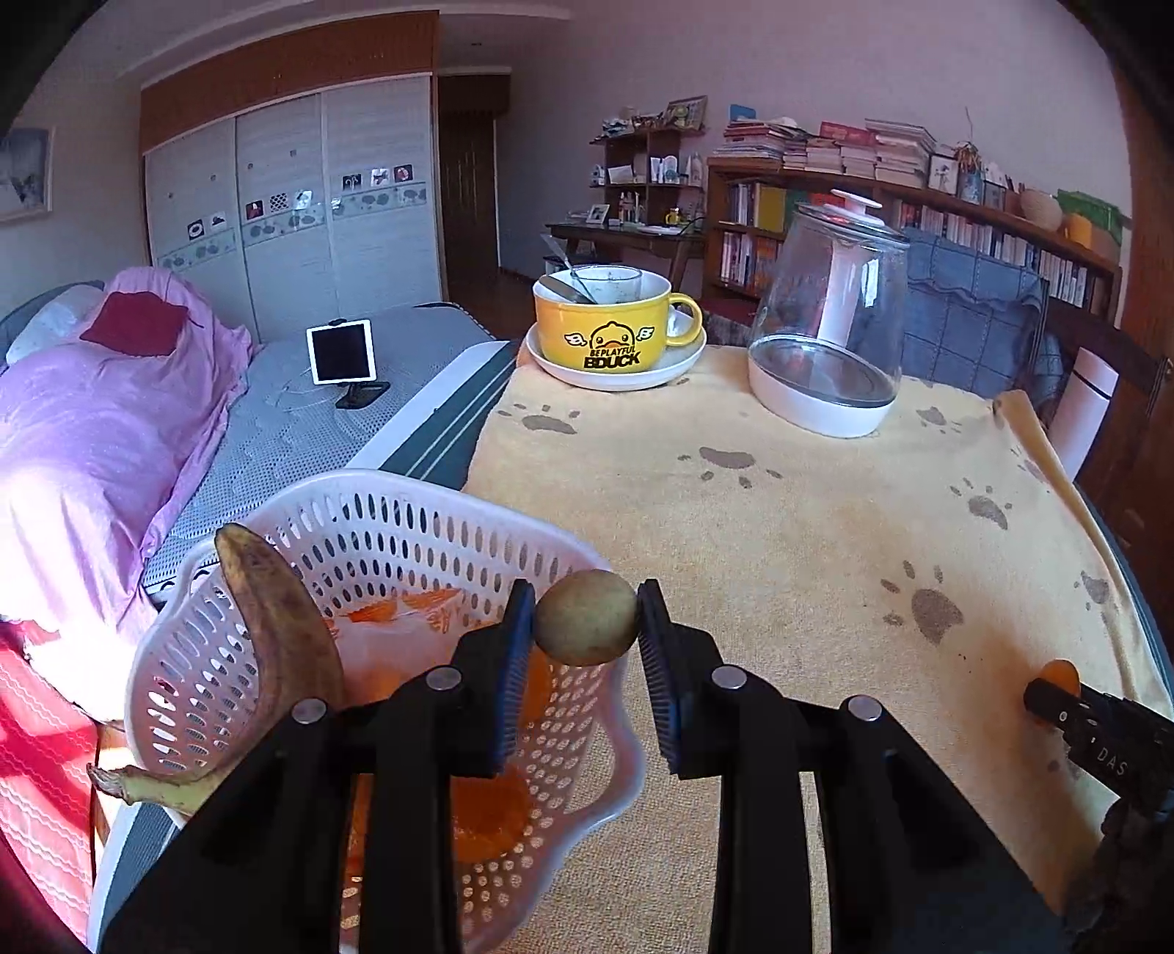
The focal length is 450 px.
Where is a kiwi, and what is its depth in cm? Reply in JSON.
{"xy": [585, 621], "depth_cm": 11.1}
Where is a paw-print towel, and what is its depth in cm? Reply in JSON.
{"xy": [919, 564], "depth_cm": 23.4}
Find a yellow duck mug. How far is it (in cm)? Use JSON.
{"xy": [621, 336], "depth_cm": 38.4}
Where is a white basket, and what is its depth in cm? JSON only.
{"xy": [360, 538], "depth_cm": 19.8}
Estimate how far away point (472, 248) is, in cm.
458.8
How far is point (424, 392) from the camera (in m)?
0.453
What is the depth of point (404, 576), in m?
0.203
